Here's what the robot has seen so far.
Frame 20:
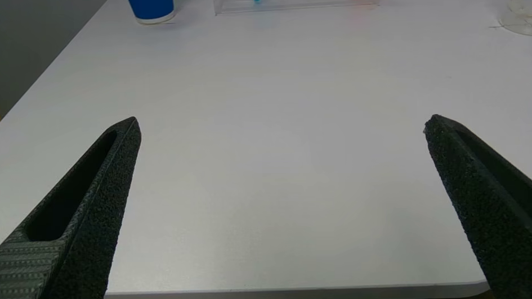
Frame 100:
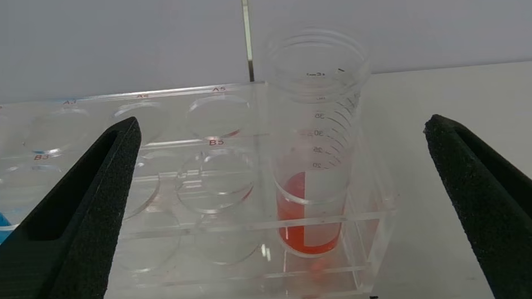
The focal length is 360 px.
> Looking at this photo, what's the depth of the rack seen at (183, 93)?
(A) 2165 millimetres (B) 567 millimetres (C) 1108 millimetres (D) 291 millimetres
D
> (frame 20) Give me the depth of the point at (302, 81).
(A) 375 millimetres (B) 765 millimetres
A
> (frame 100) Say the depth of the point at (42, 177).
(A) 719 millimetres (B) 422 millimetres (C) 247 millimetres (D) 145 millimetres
C
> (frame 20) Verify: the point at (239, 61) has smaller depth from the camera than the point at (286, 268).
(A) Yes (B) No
B
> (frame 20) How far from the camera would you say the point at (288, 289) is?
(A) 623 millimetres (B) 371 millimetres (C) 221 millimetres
C
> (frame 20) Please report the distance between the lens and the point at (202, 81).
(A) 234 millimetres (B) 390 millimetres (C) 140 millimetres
B
